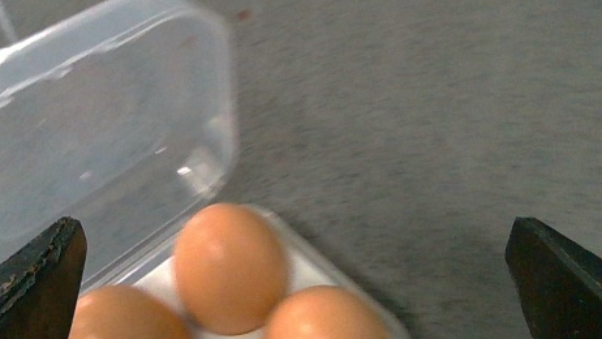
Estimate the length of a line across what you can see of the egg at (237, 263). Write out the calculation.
Actual size ≈ 4.1 cm
Edge pixels: (184, 305), (275, 233)
Size in pixels = √((275 - 184)² + (305 - 233)²) = 116 px
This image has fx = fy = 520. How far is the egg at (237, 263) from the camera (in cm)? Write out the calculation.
Distance = focal length · actual size / size in pixels = 520 · 4.1 / 116 = 18.4 cm
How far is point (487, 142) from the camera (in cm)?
25.2
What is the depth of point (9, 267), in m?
0.083
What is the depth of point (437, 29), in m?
0.323
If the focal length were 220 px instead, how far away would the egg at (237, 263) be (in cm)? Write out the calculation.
Distance = focal length · actual size / size in pixels = 220 · 4.1 / 116 = 7.8 cm
